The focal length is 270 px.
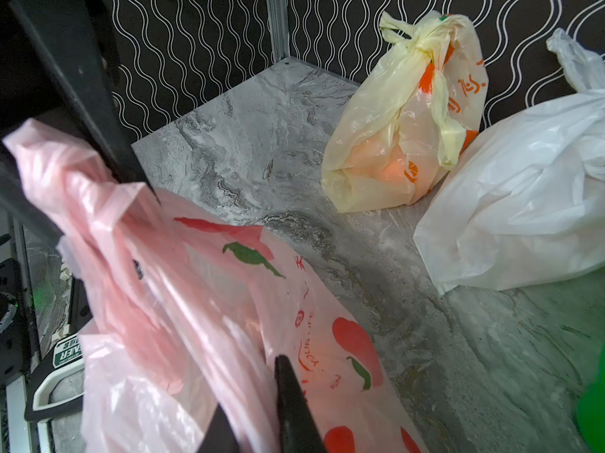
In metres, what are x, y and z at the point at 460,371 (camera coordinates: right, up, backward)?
(0.158, -0.138, -0.302)

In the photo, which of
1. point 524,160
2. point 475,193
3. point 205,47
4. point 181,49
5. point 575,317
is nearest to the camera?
point 524,160

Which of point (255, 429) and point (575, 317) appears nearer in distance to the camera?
point (255, 429)

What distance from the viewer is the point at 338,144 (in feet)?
1.178

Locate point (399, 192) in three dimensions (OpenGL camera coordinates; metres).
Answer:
(0.122, 0.042, -0.371)

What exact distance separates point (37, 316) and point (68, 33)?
0.428m

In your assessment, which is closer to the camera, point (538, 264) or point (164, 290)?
point (164, 290)

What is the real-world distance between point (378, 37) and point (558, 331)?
53.6 centimetres

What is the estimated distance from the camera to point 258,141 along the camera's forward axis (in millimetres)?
522

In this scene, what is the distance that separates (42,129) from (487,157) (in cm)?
31.5

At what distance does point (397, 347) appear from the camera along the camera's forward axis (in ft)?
1.028

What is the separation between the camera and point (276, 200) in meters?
0.434

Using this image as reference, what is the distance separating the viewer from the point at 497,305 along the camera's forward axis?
0.341m

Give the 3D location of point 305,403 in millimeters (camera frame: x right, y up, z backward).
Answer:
(0, -44, -73)

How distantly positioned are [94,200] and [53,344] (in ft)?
1.194

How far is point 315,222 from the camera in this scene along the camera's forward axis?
409 millimetres

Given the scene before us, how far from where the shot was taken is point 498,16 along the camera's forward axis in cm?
43.4

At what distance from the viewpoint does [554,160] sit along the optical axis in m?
0.246

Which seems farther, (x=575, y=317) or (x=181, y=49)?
(x=181, y=49)

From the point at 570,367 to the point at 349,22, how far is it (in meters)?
0.635

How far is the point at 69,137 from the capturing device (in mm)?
73

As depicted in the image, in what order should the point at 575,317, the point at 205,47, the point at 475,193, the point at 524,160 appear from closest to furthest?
the point at 524,160 → the point at 475,193 → the point at 575,317 → the point at 205,47

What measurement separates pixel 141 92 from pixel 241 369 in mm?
686
